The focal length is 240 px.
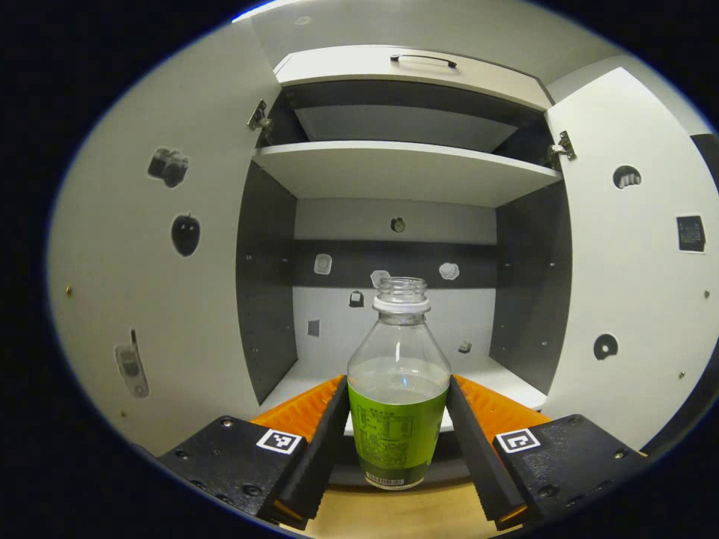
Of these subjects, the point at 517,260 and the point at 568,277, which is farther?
the point at 517,260

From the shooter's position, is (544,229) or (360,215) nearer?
(544,229)

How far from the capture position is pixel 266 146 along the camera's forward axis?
0.977ft

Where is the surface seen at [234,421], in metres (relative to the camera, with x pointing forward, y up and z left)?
(0.072, -0.071, 0.058)

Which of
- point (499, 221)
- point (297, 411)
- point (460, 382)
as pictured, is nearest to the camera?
point (297, 411)

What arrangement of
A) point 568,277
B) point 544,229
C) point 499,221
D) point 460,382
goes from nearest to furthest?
point 460,382
point 568,277
point 544,229
point 499,221

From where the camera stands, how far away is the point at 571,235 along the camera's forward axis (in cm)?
24.6

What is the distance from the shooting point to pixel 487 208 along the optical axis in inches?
19.85

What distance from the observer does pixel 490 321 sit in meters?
0.50

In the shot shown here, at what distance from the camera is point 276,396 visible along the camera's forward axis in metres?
0.35

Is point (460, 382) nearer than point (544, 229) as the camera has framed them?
Yes

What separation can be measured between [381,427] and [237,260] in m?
0.27

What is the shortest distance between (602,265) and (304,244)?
553 millimetres

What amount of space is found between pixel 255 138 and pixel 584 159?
0.46 metres

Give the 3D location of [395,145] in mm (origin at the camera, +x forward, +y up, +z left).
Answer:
(279, 189, -42)

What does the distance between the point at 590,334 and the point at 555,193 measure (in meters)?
0.26

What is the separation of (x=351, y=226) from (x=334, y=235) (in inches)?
1.75

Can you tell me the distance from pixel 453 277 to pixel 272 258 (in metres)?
0.38

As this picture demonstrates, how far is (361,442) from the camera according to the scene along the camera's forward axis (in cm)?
11.8

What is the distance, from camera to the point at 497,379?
37.8 cm

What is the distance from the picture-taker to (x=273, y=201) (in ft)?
1.32

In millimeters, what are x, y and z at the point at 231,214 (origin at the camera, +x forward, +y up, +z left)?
(245, 72, 152)

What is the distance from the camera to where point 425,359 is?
0.12 m
